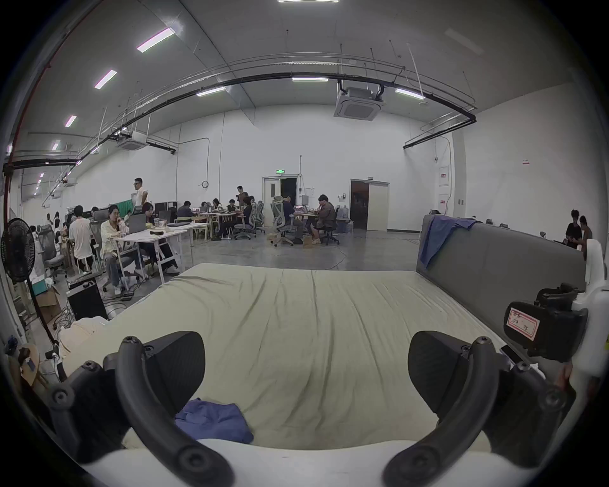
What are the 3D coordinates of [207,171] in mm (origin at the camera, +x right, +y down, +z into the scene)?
(-4255, -3184, 6803)

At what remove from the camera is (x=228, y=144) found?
6.532 meters

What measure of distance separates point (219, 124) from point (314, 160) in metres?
4.688

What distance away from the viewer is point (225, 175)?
6.838 m

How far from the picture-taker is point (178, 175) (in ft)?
22.425

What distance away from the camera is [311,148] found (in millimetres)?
6539

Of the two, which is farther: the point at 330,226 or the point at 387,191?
the point at 387,191

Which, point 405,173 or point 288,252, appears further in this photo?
point 405,173

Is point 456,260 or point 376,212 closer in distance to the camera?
point 456,260

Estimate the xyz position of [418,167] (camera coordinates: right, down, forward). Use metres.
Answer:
(4.986, -3.362, 6.463)

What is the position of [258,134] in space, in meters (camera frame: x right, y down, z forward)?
(-1.934, -4.518, 6.440)

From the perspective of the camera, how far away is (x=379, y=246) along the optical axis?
464.5 centimetres

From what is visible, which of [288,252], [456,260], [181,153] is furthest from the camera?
[181,153]

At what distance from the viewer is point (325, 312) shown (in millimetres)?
870

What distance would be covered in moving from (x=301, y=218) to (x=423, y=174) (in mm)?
6186

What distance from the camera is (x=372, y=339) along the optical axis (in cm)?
66.5

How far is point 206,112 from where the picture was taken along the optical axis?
5799 millimetres

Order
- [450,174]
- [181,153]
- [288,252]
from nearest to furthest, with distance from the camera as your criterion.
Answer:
[288,252], [450,174], [181,153]

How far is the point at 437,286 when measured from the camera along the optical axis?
42.54 inches

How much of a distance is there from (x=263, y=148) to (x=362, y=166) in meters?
4.104

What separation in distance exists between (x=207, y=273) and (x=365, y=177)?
6984 millimetres

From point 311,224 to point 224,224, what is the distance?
2.571 meters

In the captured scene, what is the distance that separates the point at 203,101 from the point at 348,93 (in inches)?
232.49
